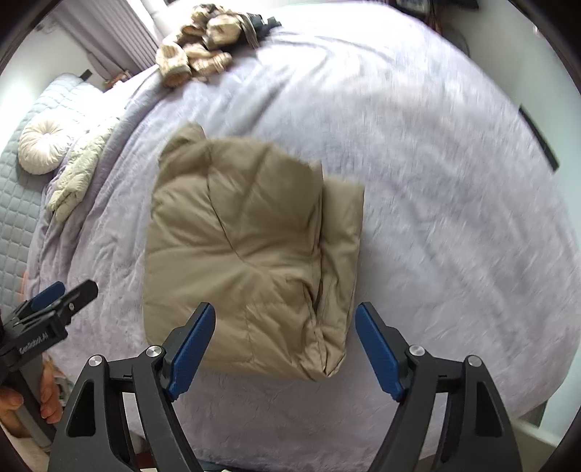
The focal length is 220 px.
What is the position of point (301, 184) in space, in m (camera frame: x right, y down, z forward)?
(0.016, -0.061, 0.211)

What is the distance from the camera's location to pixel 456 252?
24.0cm

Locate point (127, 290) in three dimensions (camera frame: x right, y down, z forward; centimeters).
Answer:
(-31.7, 8.6, 36.4)

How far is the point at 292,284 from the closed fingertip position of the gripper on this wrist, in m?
0.096

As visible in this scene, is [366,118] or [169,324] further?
[366,118]

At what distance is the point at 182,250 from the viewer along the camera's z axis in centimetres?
22.5

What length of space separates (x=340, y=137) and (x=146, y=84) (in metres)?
0.824

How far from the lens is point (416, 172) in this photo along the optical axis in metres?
0.286

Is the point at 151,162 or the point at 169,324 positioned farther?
the point at 151,162

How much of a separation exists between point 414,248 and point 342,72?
1.460ft

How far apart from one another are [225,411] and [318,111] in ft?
1.793

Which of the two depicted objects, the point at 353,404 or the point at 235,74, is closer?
the point at 353,404

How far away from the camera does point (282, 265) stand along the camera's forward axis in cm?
22.2

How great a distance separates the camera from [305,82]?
0.413 meters

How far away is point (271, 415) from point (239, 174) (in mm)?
313

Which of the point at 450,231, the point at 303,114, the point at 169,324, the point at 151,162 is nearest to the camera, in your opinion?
the point at 169,324

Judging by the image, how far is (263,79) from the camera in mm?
450

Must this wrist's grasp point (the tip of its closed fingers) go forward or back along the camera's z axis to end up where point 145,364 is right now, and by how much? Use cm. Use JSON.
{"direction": "back", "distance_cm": 6.7}

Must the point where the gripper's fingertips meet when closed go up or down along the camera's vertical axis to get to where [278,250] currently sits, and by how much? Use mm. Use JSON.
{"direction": "up", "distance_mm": 34}

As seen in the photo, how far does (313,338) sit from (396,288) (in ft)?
0.411

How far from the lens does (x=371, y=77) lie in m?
0.369

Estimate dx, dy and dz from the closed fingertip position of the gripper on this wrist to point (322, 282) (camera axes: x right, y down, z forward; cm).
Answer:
(4.1, 0.1, 10.7)

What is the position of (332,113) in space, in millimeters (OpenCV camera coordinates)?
(92, -256, 361)

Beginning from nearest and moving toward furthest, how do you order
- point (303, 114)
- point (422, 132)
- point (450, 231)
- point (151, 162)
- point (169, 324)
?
point (169, 324) < point (450, 231) < point (422, 132) < point (303, 114) < point (151, 162)

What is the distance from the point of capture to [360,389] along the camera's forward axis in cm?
23.1

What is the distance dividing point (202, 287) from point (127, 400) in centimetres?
37.5

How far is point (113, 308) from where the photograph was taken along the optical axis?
1.189ft
